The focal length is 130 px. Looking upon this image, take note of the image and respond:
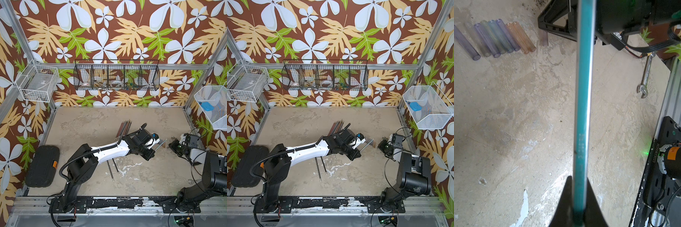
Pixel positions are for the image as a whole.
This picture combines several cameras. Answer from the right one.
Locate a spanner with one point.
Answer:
(644, 78)

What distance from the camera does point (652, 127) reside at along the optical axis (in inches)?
11.40

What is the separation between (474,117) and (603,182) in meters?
0.221

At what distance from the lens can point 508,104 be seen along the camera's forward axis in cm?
19.1

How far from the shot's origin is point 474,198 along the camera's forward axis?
0.162 metres

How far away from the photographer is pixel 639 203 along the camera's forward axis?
24.2 cm

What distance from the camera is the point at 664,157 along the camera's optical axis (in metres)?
0.256

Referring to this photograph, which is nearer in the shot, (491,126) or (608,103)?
(491,126)

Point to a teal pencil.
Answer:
(583, 98)

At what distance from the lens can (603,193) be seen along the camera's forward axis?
0.220 metres

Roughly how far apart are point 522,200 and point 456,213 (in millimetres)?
69

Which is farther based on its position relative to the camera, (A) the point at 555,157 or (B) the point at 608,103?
(B) the point at 608,103

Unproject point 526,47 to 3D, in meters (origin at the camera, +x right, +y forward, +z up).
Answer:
(-0.065, 0.210, 0.099)

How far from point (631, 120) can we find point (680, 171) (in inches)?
4.85

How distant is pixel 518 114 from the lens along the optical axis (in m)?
0.193

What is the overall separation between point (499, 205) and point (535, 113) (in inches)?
4.69

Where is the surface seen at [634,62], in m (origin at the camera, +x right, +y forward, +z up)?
(0.168, 0.303, 0.119)

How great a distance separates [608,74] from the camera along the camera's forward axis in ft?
0.874
